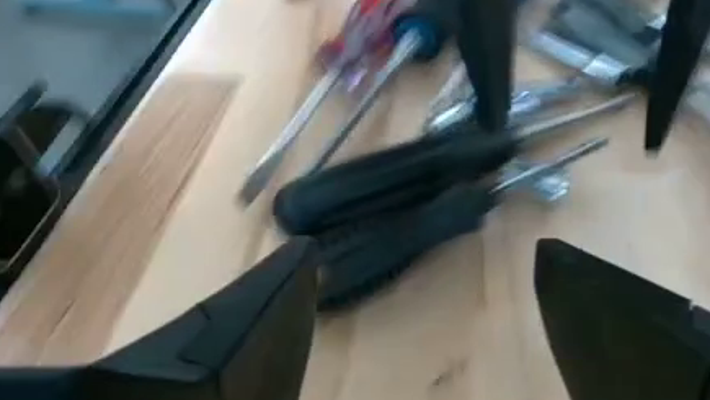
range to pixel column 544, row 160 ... 25 centimetres
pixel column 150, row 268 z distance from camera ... 22 centimetres
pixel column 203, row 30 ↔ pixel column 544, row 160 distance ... 23 centimetres
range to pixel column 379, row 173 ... 21 centimetres
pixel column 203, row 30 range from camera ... 34 centimetres
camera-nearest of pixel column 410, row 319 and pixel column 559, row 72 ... pixel column 410, row 319
